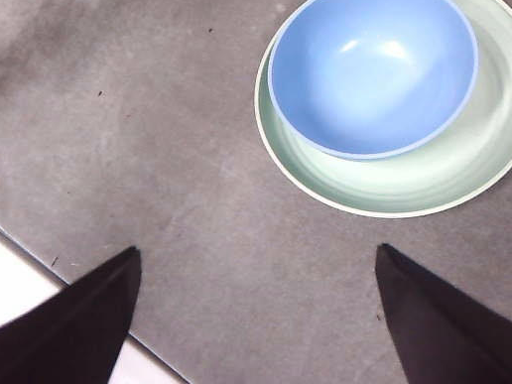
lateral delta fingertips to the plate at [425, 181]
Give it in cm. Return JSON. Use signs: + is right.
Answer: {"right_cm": 11.8}
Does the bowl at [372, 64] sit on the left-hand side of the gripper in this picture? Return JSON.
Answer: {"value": false}
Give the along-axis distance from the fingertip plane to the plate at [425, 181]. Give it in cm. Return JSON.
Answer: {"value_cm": 18.5}
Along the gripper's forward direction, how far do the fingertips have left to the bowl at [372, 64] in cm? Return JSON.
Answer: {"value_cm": 26.6}
